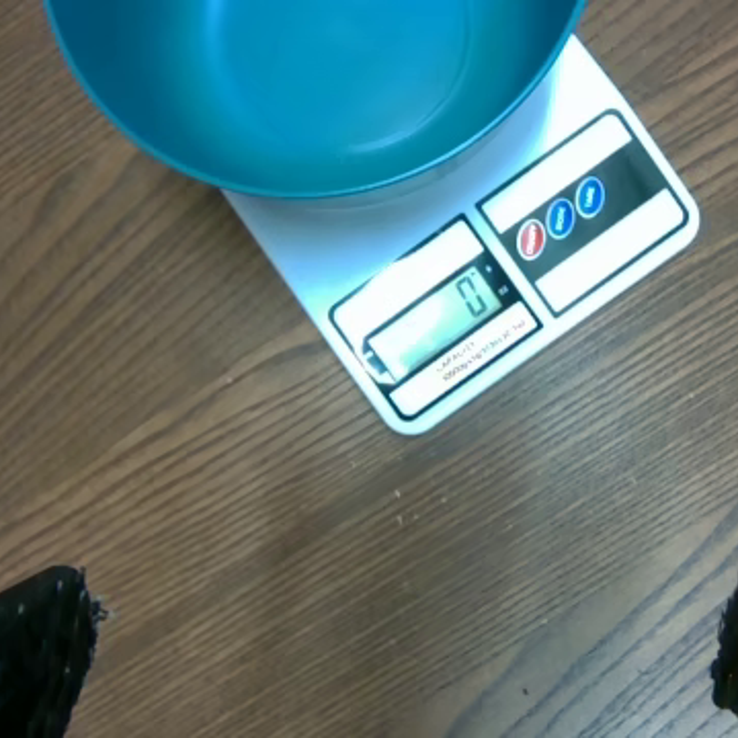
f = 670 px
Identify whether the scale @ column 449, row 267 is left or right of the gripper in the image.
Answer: Right.
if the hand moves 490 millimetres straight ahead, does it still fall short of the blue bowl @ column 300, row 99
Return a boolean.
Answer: False
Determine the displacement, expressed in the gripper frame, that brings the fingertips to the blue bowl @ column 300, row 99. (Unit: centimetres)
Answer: Shift 4.7 centimetres to the left, 5.3 centimetres up and 21.3 centimetres forward.
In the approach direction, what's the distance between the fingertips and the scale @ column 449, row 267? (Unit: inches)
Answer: That'd be 7.3 inches.
